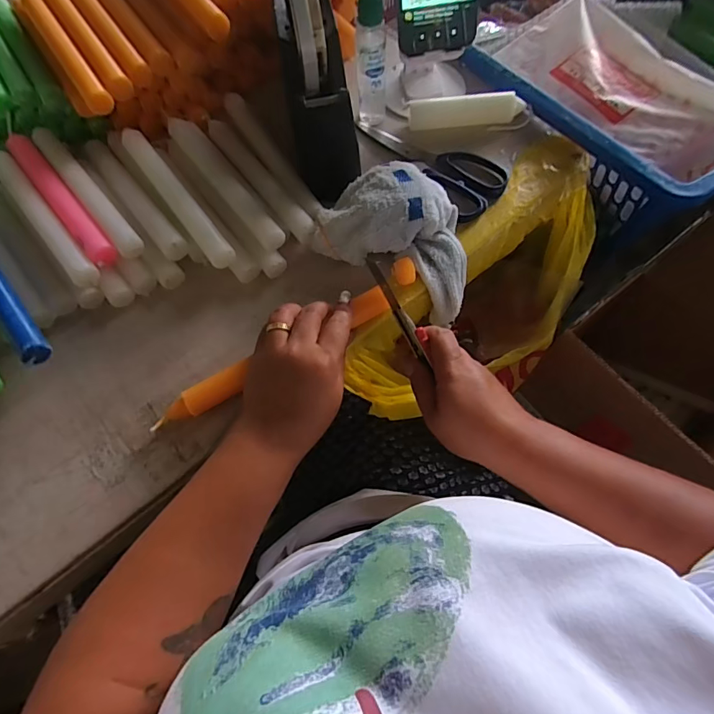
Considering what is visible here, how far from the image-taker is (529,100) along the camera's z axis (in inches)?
18.29

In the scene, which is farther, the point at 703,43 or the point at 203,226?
the point at 703,43

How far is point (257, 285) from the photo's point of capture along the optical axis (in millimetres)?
409

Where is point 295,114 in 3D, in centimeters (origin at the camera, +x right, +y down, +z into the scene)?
(-5.7, -22.8, 41.3)

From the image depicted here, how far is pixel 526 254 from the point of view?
53.3 cm

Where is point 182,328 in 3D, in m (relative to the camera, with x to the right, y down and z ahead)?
(-0.156, -0.025, 0.395)

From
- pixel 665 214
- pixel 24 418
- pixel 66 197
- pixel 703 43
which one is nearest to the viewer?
pixel 24 418

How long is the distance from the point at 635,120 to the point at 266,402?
1.719 ft

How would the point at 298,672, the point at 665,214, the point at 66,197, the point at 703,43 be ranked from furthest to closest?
the point at 703,43, the point at 665,214, the point at 66,197, the point at 298,672

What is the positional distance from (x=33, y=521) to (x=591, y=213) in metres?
0.606

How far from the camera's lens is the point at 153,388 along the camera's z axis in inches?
14.85

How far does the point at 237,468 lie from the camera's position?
0.995 ft

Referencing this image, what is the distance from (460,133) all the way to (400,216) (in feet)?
0.571

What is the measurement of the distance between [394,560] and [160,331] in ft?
0.943

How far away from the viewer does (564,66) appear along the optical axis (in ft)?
1.770

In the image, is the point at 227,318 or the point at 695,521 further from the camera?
the point at 227,318

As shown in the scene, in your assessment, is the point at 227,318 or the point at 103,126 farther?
the point at 103,126

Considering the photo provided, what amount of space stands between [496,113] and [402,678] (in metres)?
0.494

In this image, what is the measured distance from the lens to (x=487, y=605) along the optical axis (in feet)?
0.651

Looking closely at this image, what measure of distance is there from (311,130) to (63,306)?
28.2 centimetres

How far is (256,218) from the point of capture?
1.305 feet

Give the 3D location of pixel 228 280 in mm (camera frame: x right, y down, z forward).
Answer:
(-119, -71, 410)

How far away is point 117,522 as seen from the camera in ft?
1.129
